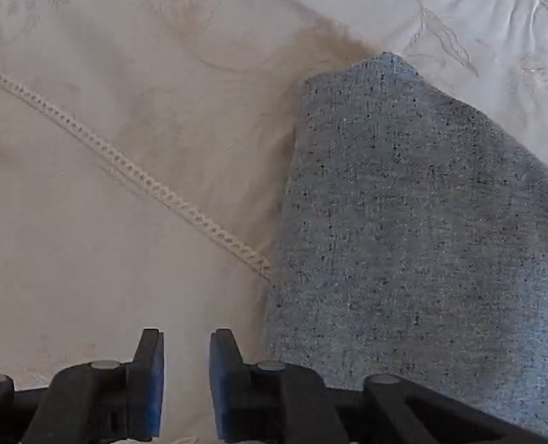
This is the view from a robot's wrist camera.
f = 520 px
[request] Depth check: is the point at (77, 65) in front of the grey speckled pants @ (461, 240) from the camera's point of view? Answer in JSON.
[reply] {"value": false}
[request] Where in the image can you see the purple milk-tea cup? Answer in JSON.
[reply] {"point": null}
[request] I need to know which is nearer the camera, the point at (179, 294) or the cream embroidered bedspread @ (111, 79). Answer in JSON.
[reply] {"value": "point at (179, 294)"}
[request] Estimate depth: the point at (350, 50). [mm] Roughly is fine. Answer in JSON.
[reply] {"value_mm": 270}
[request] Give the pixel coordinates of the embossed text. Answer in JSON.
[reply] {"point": null}
